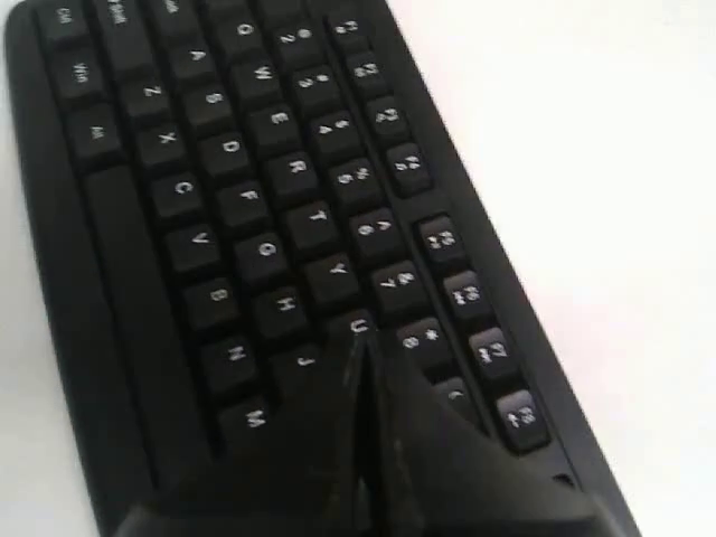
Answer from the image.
depth order pixel <508, 378> vs pixel <606, 171> - farther = Pixel <606, 171>.
sensor-to-pixel <537, 197> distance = 8.1 in.
depth diff pixel <184, 104> - pixel <363, 366> = 3.5 in.
direct distance pixel <363, 366>–pixel <313, 124> = 4.3 in.
distance from camera to pixel <313, 124> = 7.4 in.
distance between pixel <184, 104> and pixel <537, 197> = 5.1 in.
Euclidean distance pixel <213, 75> to pixel <606, 171> = 5.8 in.
